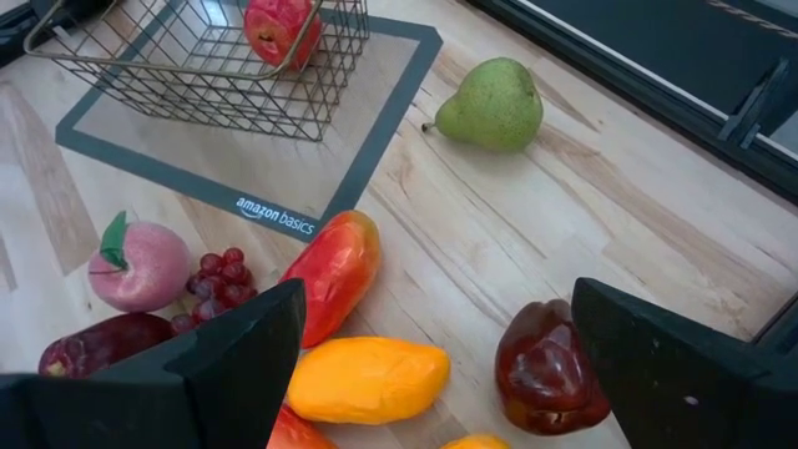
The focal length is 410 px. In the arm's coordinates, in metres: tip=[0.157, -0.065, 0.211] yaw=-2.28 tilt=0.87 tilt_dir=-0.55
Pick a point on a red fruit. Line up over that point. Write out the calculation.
Red fruit: pixel (87, 351)
Spot straight below the gripper: (472, 391)
Offset right in the image ≈ -0.262 m
Offset up in the image ≈ 0.021 m
Image right, in the arm's axes = (cos(yaw), sin(yaw)) = (cos(-2.28), sin(-2.28)) = (-0.651, -0.759)
Image up, in the arm's axes = (-sin(yaw), cos(yaw)) = (0.759, -0.651)
Move = offset right × image right + offset up × image up = -0.262 × (-0.651, -0.759) + 0.021 × (0.759, -0.651) = (0.187, 0.185) m
New position = tip + move = (0.157, -0.065) + (0.187, 0.185) = (0.344, 0.120) m
Distance to move = √(0.187² + 0.185²) = 0.263 m
Already lined up (within 0.02 m)? 0.263 ≥ 0.02, so no
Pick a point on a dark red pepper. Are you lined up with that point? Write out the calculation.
Dark red pepper: pixel (552, 397)
Spot straight below the gripper: (472, 391)
Offset right in the image ≈ 0.047 m
Offset up in the image ≈ -0.011 m
Image right, in the arm's axes = (cos(yaw), sin(yaw)) = (cos(-2.28), sin(-2.28)) = (-0.651, -0.759)
Image up, in the arm's axes = (-sin(yaw), cos(yaw)) = (0.759, -0.651)
Move = offset right × image right + offset up × image up = 0.047 × (-0.651, -0.759) + (-0.011) × (0.759, -0.651) = (-0.039, -0.029) m
New position = tip + move = (0.157, -0.065) + (-0.039, -0.029) = (0.118, -0.094) m
Distance to move = √((-0.039)² + (-0.029)²) = 0.049 m
Lined up (within 0.02 m)? 0.049 ≥ 0.02, so no
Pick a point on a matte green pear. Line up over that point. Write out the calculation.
Matte green pear: pixel (489, 117)
Spot straight below the gripper: (472, 391)
Offset right in the image ≈ 0.032 m
Offset up in the image ≈ 0.207 m
Image right, in the arm's axes = (cos(yaw), sin(yaw)) = (cos(-2.28), sin(-2.28)) = (-0.651, -0.759)
Image up, in the arm's axes = (-sin(yaw), cos(yaw)) = (0.759, -0.651)
Move = offset right × image right + offset up × image up = 0.032 × (-0.651, -0.759) + 0.207 × (0.759, -0.651) = (0.136, -0.159) m
New position = tip + move = (0.157, -0.065) + (0.136, -0.159) = (0.293, -0.224) m
Distance to move = √(0.136² + (-0.159)²) = 0.209 m
Already lined up (within 0.02 m)? 0.209 ≥ 0.02, so no
